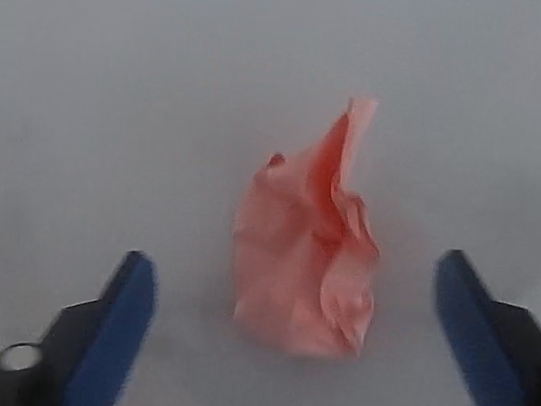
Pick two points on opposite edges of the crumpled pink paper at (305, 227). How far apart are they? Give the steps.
Actual size ≈ 5.9 cm
Opposite edges: (305, 148), (305, 357)
Size in the image = 357 - 148 = 209 px
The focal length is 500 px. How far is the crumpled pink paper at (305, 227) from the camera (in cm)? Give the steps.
Distance = focal length × actual size / size in the image = 500 × 5.9 / 209 = 14.1 cm
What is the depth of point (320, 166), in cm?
13.9
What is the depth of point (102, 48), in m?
0.179
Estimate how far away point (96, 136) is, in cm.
16.6
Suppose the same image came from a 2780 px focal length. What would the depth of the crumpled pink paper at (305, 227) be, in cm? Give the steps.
Distance = focal length × actual size / size in the image = 2780 × 5.9 / 209 = 78.5 cm
